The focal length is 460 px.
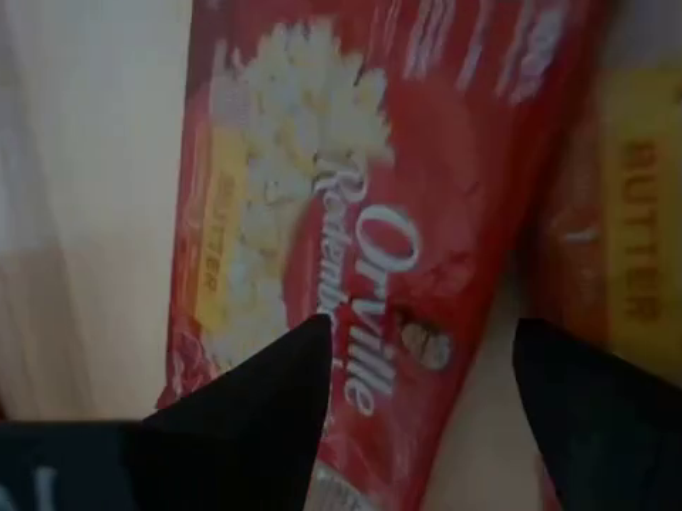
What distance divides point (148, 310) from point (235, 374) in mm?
113

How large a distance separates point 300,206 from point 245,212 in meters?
0.020

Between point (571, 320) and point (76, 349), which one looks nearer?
point (571, 320)

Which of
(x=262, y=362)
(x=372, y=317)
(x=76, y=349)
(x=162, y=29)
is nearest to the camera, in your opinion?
(x=262, y=362)

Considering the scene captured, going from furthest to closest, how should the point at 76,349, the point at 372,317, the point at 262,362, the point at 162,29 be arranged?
the point at 76,349, the point at 162,29, the point at 372,317, the point at 262,362

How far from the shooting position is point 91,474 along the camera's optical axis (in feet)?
0.119

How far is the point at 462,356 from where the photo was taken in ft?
0.321

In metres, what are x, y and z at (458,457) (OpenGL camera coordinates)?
(0.032, -0.056, -0.123)

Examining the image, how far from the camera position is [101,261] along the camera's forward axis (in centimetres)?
18.4

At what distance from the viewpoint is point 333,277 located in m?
0.114

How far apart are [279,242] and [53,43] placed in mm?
122

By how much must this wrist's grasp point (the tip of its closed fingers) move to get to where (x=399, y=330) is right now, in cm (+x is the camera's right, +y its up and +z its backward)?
(-0.8, 0.3, 0.3)

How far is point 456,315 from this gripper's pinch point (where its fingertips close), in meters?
0.014

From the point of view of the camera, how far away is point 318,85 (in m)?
0.109

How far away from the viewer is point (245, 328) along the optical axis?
136 mm

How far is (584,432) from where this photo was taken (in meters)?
0.072

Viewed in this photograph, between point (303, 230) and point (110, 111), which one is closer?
point (303, 230)

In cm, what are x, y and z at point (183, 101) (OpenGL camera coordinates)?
(-4.8, 4.8, -14.7)

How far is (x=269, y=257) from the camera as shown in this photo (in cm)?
12.6

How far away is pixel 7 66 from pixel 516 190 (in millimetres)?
199

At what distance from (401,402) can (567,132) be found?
0.229 ft

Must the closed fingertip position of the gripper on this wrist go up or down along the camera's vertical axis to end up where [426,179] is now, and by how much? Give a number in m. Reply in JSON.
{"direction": "up", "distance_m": 0.036}

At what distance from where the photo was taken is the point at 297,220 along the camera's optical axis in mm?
119

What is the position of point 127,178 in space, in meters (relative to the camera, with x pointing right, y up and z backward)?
(-0.074, 0.027, -0.167)

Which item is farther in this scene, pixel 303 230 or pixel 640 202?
pixel 303 230

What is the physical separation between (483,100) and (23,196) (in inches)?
7.64

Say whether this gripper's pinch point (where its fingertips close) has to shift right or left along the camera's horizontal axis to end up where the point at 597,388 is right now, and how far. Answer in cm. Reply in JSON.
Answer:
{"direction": "right", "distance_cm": 1.9}
